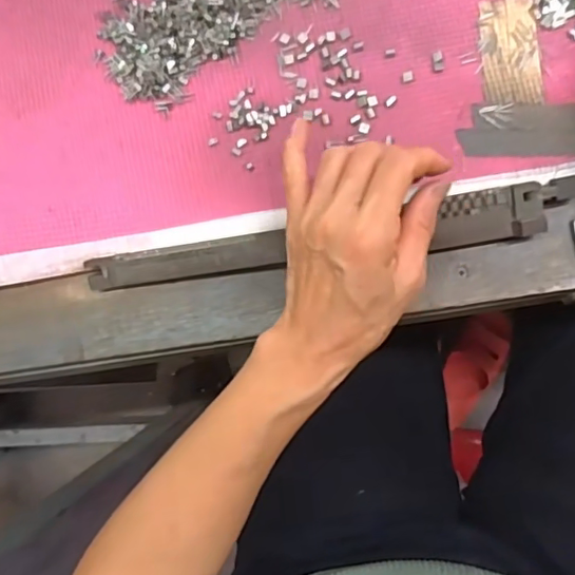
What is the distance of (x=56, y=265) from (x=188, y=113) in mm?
134

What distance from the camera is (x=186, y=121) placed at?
402mm

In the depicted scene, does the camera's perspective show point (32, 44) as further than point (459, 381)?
No

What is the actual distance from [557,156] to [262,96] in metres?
0.195

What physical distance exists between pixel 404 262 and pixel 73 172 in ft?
0.769

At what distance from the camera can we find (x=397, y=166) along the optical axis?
0.306 meters

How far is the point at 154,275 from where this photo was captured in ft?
1.275

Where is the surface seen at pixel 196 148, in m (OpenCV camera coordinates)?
(-0.060, -0.093, 0.398)

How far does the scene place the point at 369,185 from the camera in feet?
1.012

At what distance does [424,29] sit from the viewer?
1.290ft

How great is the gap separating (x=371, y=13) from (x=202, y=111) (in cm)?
13.2

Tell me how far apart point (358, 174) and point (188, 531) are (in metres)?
0.211

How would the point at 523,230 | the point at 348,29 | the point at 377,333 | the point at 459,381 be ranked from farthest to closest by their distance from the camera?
the point at 459,381
the point at 348,29
the point at 523,230
the point at 377,333

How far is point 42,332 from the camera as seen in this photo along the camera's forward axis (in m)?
0.404

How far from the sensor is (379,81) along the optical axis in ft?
1.279

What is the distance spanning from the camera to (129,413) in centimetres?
106.3

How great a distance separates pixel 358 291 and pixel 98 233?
7.54 inches

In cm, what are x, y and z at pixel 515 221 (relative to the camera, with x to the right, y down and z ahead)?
(14.1, -4.1, 36.1)

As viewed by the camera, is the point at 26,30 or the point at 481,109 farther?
the point at 26,30

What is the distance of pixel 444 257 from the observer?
15.00 inches

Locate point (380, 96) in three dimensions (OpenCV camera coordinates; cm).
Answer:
(6.1, -12.5, 38.8)

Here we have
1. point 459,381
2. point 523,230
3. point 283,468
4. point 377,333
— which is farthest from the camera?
point 459,381

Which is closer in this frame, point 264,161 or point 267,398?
point 267,398
